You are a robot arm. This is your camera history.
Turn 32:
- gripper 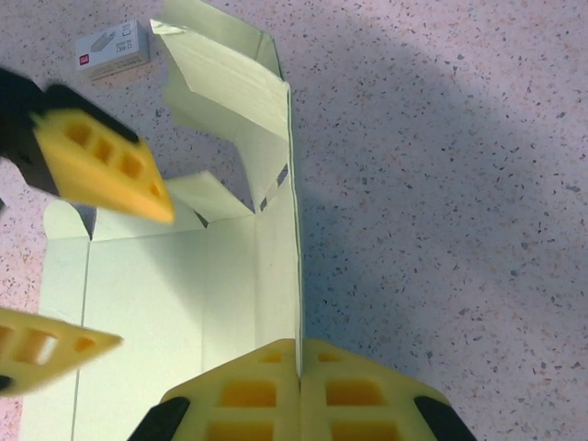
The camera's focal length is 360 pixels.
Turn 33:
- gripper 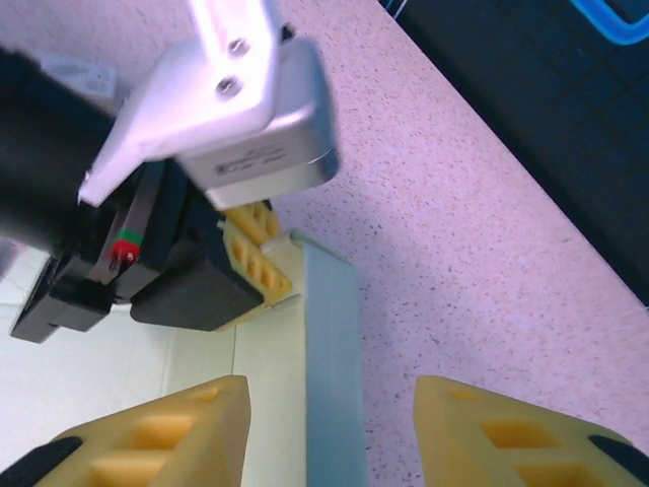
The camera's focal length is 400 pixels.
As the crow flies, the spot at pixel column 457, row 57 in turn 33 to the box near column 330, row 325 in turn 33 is 0.49 metres.
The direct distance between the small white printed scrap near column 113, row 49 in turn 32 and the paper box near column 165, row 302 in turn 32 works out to 0.20 metres.
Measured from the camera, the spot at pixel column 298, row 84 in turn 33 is 0.10 metres away.
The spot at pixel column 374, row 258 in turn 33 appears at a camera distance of 0.34 metres.
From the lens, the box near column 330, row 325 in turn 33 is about 0.16 metres away.
